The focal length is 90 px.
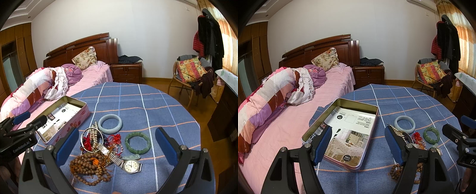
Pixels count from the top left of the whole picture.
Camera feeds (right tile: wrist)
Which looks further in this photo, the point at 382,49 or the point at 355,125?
the point at 382,49

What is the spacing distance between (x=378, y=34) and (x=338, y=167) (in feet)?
6.414

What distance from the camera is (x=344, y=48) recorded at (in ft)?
4.547

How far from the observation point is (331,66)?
1.313m

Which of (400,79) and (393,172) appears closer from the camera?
(393,172)

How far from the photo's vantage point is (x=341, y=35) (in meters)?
1.329

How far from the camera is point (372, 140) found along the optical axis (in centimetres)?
23.3

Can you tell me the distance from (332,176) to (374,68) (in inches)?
58.69

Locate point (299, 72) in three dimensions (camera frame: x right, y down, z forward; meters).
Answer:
(-0.605, -0.313, 0.778)

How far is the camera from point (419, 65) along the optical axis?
1.088 metres

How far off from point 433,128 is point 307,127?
59.4cm

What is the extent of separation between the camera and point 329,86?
0.920 m

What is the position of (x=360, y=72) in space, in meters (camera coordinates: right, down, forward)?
(0.045, -0.499, 1.474)

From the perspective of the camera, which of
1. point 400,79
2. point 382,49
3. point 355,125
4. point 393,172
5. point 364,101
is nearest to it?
point 393,172

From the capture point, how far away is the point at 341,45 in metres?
1.368

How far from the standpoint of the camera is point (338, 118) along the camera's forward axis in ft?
0.979

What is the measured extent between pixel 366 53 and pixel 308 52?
1.159 m
